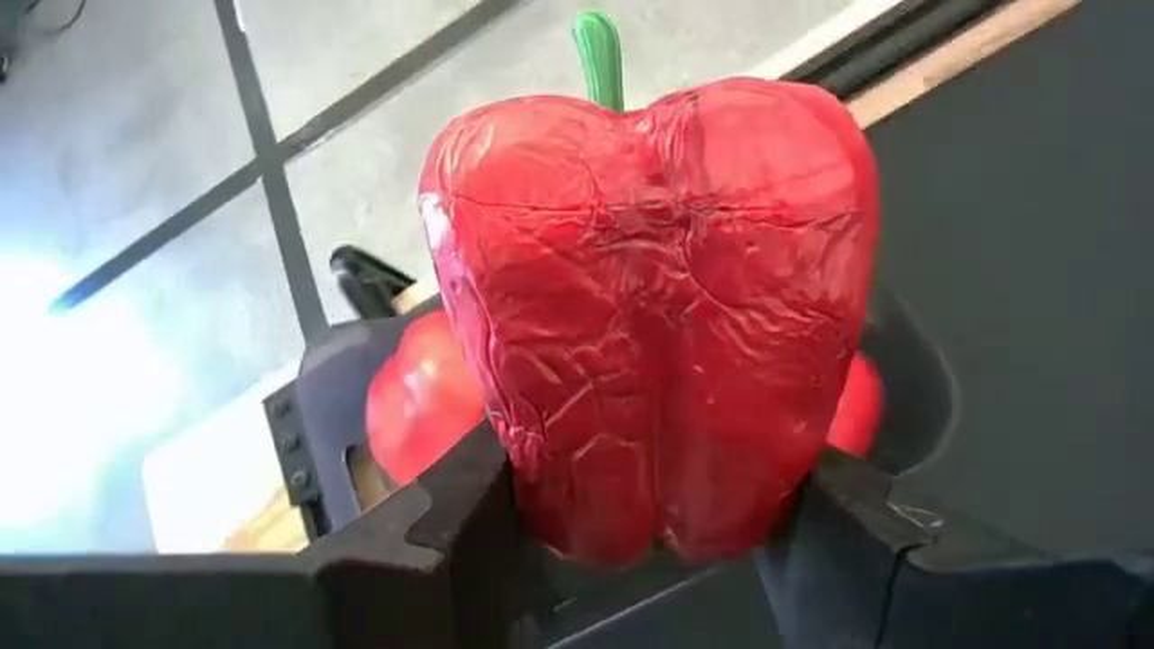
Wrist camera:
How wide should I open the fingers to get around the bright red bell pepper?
5.1 centimetres
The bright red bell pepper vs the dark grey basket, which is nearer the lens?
the bright red bell pepper
